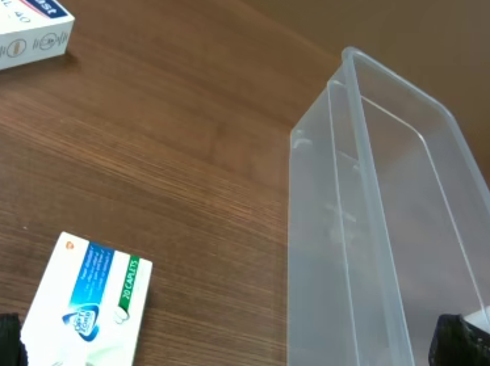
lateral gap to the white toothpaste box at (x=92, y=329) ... 6.2 centimetres left
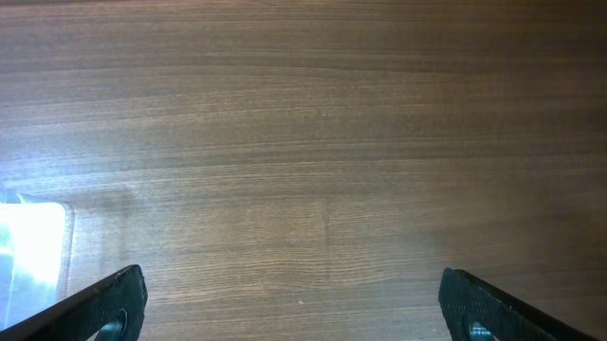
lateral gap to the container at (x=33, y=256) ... 29.4 centimetres left
